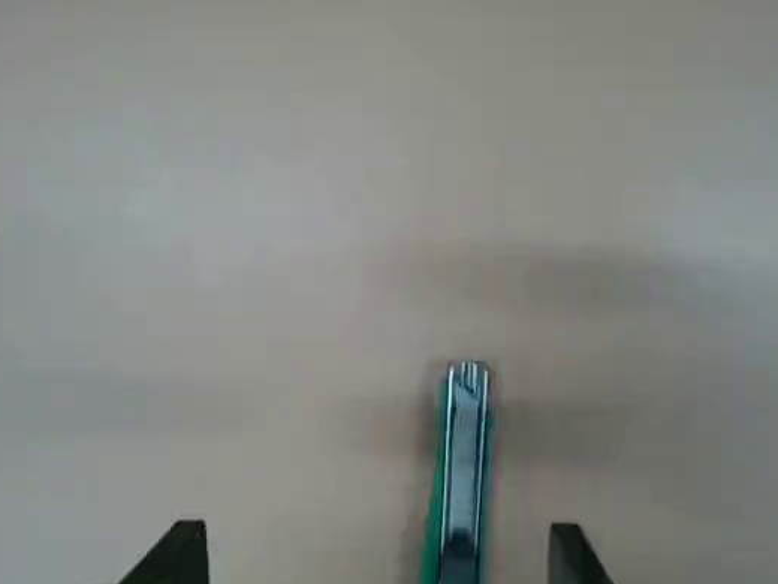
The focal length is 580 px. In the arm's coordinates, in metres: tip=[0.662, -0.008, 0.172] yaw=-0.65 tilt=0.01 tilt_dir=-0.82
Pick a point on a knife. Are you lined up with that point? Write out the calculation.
Knife: at (454, 500)
Going straight down, the gripper lands at: (398, 394)
Error right in the picture ≈ 0.031 m
Error up in the picture ≈ -0.058 m
Picture right, in the arm's axes = (cos(yaw), sin(yaw)) = (cos(-0.65), sin(-0.65)) = (0.796, -0.605)
Picture up, in the arm's axes = (-sin(yaw), cos(yaw)) = (0.605, 0.796)
Move = error right × picture right + error up × picture up = 0.031 × (0.796, -0.605) + (-0.058) × (0.605, 0.796) = (-0.010, -0.065) m
Target = tip + move = (0.662, -0.008) + (-0.010, -0.065) = (0.652, -0.073) m
Distance to move = √((-0.010)² + (-0.065)²) = 0.066 m
Lined up (within 0.02 m)? 0.066 ≥ 0.02, so no
